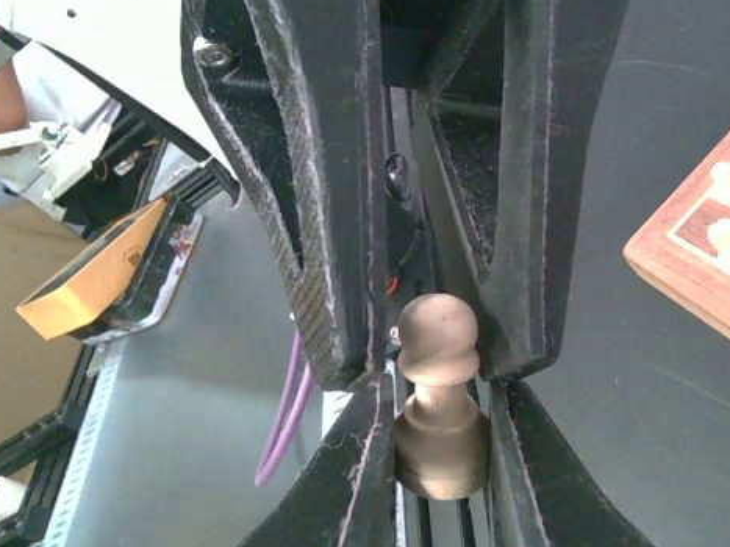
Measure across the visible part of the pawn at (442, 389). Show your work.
Actual size ≈ 2.9 cm
Opposite edges: (442, 294), (442, 499)
Apparent size = 499 − 294 = 205 px
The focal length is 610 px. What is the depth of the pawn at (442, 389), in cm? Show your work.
Depth = focal length × actual size ÷ apparent size = 610 × 2.9 ÷ 205 = 8.6 cm
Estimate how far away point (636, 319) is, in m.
0.36
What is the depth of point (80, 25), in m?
0.36
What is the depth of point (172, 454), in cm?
56.4
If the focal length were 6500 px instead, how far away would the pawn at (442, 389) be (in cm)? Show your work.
Depth = focal length × actual size ÷ apparent size = 6500 × 2.9 ÷ 205 = 92.0 cm
